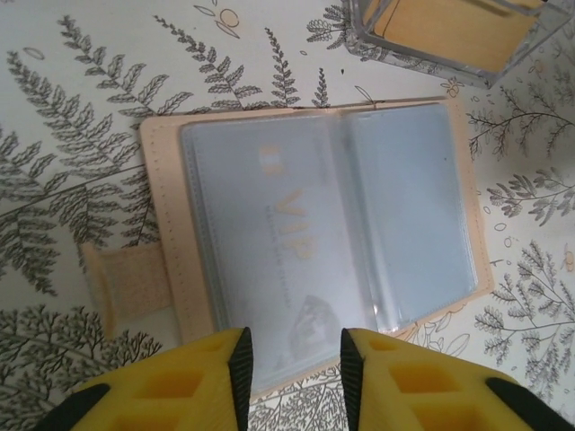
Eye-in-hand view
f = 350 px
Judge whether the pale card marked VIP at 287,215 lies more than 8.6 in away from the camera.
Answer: No
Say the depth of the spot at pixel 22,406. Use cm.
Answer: 9.8 cm
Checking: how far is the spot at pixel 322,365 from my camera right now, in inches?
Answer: 5.4 in
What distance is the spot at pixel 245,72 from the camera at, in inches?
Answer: 5.4 in
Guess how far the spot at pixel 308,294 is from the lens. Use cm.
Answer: 13.4 cm
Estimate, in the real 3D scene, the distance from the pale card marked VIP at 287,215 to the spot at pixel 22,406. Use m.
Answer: 0.098 m
